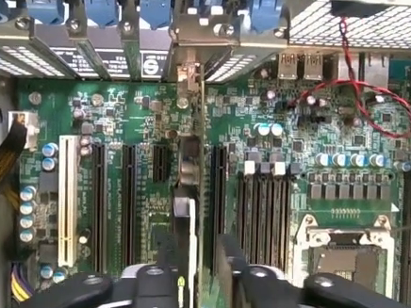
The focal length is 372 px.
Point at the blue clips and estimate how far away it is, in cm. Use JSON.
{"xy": [100, 7], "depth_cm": 13.1}
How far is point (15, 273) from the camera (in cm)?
22.4
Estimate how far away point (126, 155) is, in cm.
24.8
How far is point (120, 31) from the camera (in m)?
0.144
